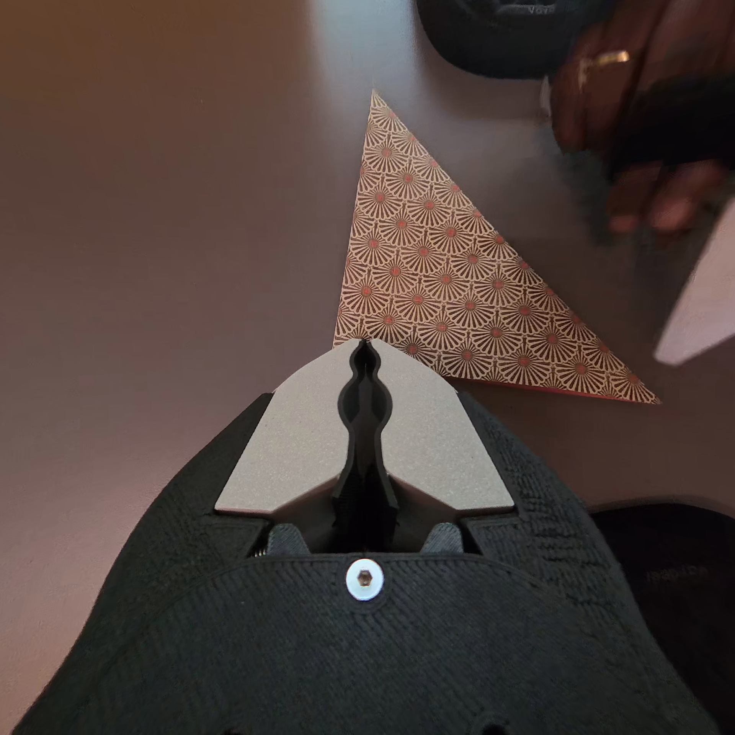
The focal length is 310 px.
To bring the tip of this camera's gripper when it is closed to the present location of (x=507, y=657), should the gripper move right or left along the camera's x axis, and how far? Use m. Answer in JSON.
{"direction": "right", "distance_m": 0.020}

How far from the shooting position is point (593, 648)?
1.67 inches

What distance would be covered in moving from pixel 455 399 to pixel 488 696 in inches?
2.51

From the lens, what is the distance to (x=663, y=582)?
0.375ft

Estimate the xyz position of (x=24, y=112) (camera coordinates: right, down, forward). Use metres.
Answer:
(-0.179, -0.133, 0.161)

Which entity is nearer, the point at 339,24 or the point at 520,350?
the point at 520,350

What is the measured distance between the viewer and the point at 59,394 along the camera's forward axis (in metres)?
0.136

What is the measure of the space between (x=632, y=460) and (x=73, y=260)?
10.99 inches

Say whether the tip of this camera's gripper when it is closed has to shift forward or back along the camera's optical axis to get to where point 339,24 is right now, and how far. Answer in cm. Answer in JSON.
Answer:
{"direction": "forward", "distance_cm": 3.9}

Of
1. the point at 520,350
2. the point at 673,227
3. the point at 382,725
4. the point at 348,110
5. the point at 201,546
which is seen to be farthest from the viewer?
the point at 348,110

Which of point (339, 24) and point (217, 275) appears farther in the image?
point (339, 24)

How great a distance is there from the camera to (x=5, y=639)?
117mm

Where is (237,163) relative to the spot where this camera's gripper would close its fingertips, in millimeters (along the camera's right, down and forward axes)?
(-68, -97, 19)

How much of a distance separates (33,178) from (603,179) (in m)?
0.298

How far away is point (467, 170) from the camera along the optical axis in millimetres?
168

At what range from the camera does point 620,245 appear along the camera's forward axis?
16.3cm

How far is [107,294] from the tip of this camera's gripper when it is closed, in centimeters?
12.4

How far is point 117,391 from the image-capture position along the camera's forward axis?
0.450 feet

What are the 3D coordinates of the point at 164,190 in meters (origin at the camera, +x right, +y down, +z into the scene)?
(-0.104, -0.090, 0.157)

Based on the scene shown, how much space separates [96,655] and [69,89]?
256 millimetres

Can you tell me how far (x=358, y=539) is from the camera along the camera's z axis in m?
0.130

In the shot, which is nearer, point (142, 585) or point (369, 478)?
point (142, 585)

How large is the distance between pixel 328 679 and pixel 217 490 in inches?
1.63

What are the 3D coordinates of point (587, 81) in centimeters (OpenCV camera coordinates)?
(8.8, -11.5, 12.4)

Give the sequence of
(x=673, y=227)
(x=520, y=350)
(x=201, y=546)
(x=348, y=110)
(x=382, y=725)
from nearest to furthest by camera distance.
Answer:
1. (x=382, y=725)
2. (x=201, y=546)
3. (x=673, y=227)
4. (x=520, y=350)
5. (x=348, y=110)

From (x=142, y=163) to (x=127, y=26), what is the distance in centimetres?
9.2

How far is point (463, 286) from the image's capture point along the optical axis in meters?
0.154
